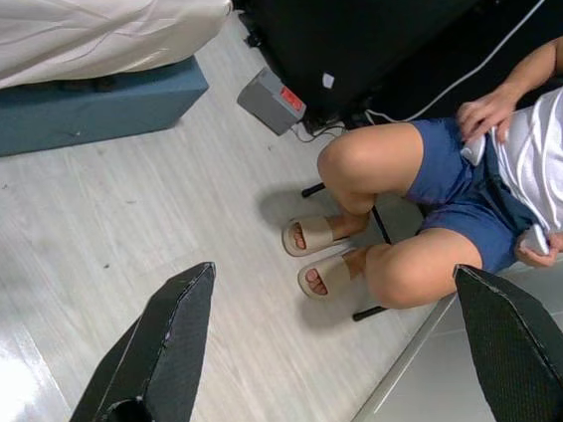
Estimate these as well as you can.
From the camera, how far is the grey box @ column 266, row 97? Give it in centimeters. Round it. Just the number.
115
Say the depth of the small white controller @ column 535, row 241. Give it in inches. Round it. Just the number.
32
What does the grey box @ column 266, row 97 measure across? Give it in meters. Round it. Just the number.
0.17
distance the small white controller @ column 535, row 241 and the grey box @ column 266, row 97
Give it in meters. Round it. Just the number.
0.78
